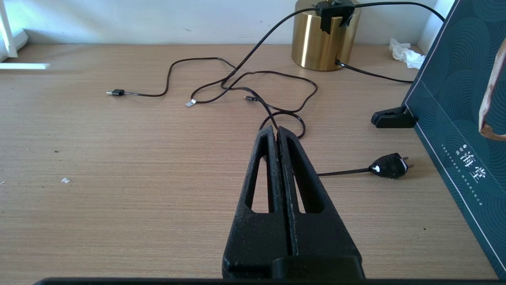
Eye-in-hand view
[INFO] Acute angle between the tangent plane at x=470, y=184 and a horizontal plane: 90°
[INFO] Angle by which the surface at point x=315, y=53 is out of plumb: 1°
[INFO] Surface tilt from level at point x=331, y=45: 89°
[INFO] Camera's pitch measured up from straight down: 42°
